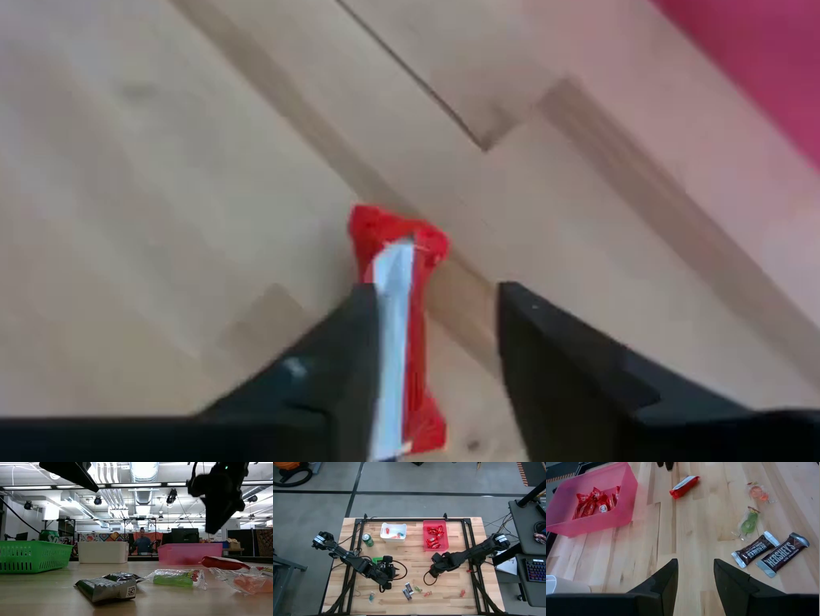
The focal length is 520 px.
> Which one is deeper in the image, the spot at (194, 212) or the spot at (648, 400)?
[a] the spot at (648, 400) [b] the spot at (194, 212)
[b] the spot at (194, 212)
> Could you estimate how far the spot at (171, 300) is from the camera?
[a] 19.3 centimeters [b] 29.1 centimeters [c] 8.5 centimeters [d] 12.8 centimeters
[a] 19.3 centimeters
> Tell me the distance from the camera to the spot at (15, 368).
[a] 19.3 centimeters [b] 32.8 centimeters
[a] 19.3 centimeters
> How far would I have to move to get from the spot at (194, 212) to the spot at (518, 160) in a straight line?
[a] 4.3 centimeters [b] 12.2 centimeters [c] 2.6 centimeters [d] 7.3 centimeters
[b] 12.2 centimeters
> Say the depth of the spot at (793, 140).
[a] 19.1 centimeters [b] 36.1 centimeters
[a] 19.1 centimeters
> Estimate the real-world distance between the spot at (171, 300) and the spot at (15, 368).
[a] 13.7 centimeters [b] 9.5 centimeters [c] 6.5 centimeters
[c] 6.5 centimeters
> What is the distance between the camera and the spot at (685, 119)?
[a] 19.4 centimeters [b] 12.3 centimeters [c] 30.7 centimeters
[a] 19.4 centimeters
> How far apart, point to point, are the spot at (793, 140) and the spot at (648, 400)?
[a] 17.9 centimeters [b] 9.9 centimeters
[a] 17.9 centimeters
